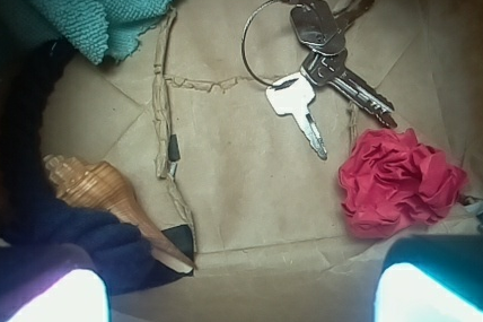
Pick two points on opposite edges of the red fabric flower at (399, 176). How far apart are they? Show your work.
Actual size ≈ 4.7 cm
Edge pixels: (345, 193), (447, 163)
Apparent size = √((447 - 345)² + (193 - 163)²) = 106 px
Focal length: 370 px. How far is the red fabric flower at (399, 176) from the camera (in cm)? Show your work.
Distance from the camera = focal length × actual size / apparent size = 370 × 4.7 / 106 = 16.4 cm
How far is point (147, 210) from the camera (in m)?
0.190
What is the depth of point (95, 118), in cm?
19.8
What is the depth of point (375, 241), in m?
0.195
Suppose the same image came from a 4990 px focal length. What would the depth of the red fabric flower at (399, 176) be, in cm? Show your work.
Distance from the camera = focal length × actual size / apparent size = 4990 × 4.7 / 106 = 221.3 cm
